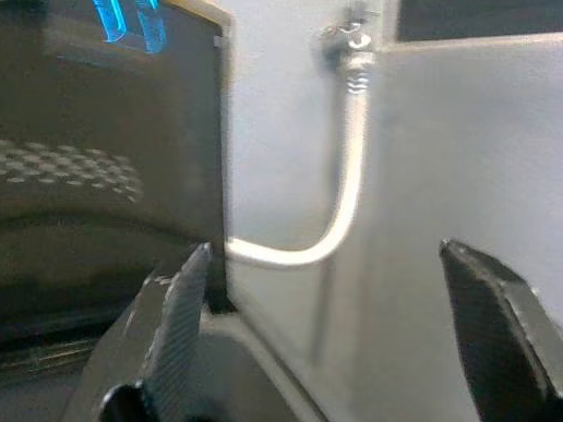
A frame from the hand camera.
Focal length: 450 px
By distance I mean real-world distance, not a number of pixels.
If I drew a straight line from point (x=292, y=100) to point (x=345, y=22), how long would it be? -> 13cm
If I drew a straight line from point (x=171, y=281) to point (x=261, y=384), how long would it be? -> 31cm
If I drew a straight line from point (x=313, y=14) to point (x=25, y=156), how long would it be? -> 42cm
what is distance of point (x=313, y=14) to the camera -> 58cm
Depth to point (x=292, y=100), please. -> 60cm
